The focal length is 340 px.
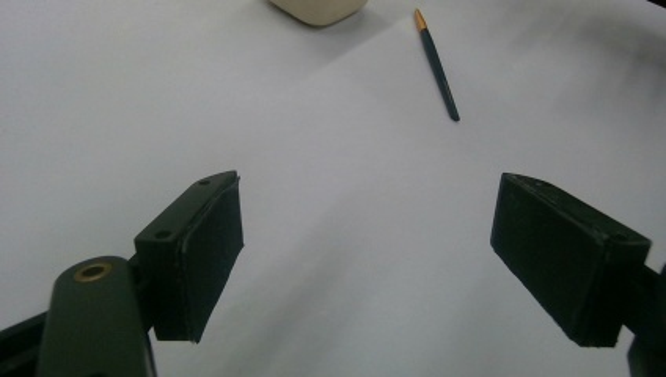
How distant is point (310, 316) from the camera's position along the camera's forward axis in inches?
5.92

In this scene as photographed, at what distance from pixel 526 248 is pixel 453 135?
0.513 feet

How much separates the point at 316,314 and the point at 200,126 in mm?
129

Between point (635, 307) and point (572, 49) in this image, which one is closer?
point (635, 307)

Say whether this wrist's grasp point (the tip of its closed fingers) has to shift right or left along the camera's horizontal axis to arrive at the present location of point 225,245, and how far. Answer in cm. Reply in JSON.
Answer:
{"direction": "left", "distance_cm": 3.5}

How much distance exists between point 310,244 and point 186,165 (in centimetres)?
8.1

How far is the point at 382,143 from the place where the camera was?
21.9 cm

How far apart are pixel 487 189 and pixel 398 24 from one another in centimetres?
18.2

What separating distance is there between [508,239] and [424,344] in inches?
3.04

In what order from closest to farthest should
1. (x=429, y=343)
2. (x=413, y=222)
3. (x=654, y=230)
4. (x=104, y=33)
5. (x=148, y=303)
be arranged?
(x=148, y=303), (x=429, y=343), (x=413, y=222), (x=654, y=230), (x=104, y=33)

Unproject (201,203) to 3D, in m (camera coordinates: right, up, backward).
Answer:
(-0.028, -0.003, -0.074)

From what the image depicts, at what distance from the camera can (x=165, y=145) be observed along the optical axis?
191mm

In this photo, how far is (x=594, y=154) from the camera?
9.71 inches

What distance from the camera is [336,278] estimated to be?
16.3 cm

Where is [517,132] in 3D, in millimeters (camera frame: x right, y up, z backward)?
(134, 41, -247)

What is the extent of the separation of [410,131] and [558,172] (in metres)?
0.105

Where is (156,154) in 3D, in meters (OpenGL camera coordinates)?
(-0.097, 0.019, -0.186)

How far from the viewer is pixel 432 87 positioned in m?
0.262

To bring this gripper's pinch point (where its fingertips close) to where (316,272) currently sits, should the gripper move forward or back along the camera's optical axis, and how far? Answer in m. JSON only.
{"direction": "forward", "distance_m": 0.051}

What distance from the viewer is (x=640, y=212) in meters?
0.221

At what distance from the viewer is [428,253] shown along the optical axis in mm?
179

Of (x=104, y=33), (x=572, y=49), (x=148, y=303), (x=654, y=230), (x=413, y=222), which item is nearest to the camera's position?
(x=148, y=303)

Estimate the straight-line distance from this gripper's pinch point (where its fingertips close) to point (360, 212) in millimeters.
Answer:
76

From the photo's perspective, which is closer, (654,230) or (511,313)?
(511,313)

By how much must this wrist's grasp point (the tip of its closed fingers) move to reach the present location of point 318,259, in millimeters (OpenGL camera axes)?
(-17, -33, -55)

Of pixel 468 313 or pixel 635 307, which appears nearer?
pixel 635 307

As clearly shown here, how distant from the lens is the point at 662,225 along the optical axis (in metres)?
0.218
